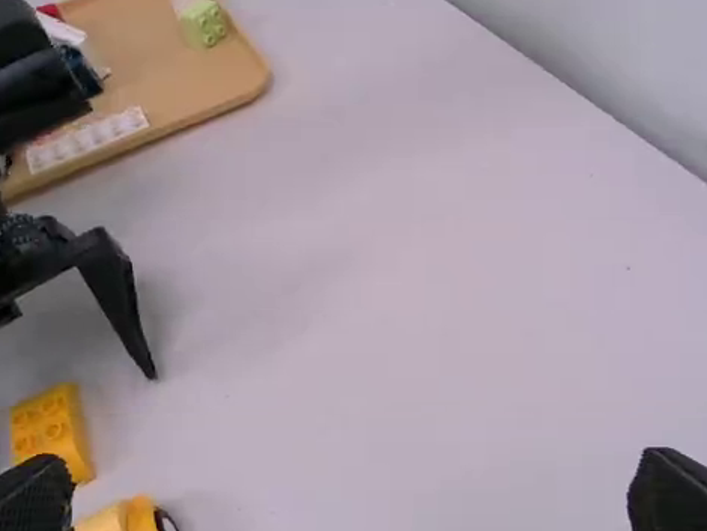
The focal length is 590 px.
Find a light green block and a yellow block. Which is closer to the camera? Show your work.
Light green block: at (203, 21), depth ≈ 52.4 cm
Yellow block: at (45, 420), depth ≈ 31.3 cm
Depths: 31.3 < 52.4
Closer to the camera: yellow block
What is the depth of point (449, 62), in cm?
48.9
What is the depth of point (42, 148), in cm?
46.5
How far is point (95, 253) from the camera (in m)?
0.30
